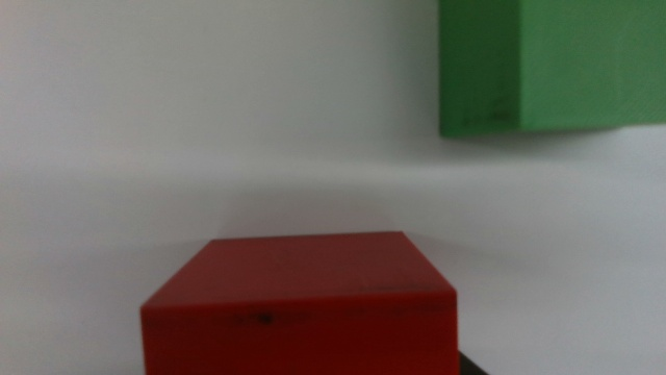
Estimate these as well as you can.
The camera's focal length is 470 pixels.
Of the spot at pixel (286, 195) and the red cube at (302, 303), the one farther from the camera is the spot at pixel (286, 195).
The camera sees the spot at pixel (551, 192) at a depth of 13 cm.
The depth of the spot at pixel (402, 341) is 8 cm.
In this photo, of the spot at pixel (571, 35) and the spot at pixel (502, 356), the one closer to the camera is the spot at pixel (571, 35).
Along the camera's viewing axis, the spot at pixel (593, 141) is 13 cm out.
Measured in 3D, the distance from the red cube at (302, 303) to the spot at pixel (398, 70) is 7 cm.
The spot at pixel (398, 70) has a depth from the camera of 13 cm.
